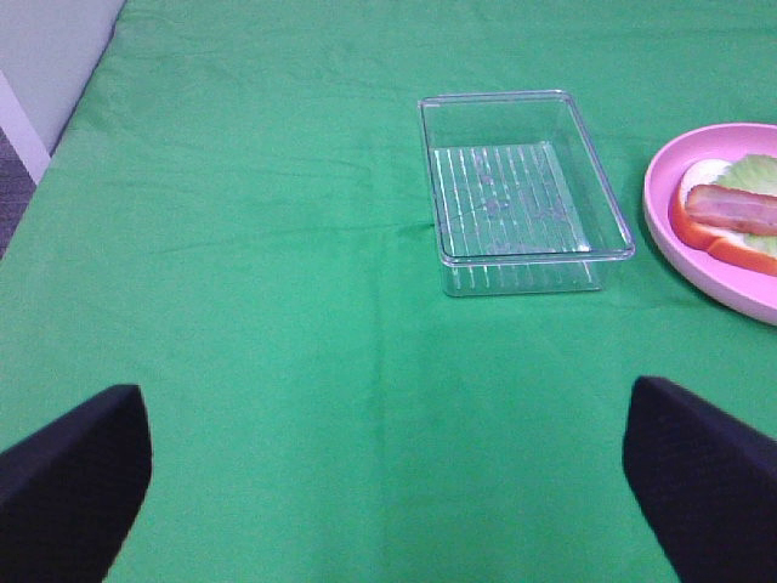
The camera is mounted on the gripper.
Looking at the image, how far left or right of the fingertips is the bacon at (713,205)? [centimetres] Should be 24.6 cm right.
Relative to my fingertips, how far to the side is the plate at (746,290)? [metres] From here, 0.266 m right.
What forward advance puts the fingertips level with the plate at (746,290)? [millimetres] Close to 299 mm.
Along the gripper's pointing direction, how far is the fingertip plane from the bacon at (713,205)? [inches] Roughly 12.9 in.
